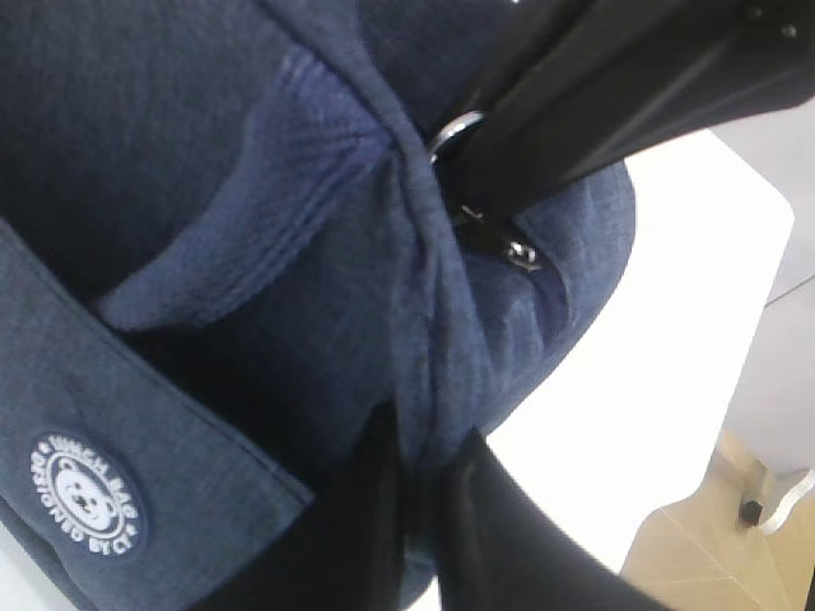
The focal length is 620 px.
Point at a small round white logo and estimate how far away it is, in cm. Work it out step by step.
Location: (85, 495)
Endpoints: (42, 436), (128, 551)
Apparent size = √((128 − 42)² + (551 − 436)²) = 144 px
True size ≈ 3.3 cm
Distance from the camera = focal length × true size / apparent size = 620 × 3.3 / 144 = 14.2 cm
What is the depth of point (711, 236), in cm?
53.3
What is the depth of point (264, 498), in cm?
12.5
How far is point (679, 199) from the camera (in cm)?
54.0
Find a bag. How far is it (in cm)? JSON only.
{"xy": [242, 267], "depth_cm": 11.9}
